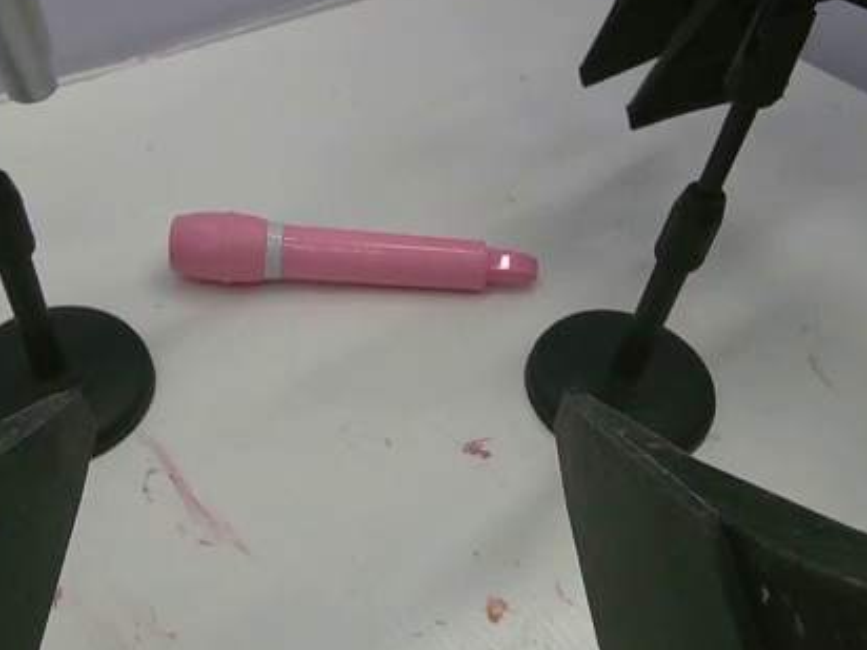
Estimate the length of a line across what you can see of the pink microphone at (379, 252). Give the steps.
Physical size ≈ 23.2 cm
Endpoints: (169, 246), (533, 258)
Size in pixels = √((533 − 169)² + (258 − 246)²) = 364 px
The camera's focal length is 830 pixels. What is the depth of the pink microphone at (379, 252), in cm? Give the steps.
Depth = focal length × physical size / size in pixels = 830 × 23.2 / 364 = 52.9 cm
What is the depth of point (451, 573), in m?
0.406
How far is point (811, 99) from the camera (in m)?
0.738
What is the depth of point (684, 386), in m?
0.482
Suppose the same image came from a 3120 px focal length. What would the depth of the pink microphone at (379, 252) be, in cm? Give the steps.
Depth = focal length × physical size / size in pixels = 3120 × 23.2 / 364 = 198.9 cm
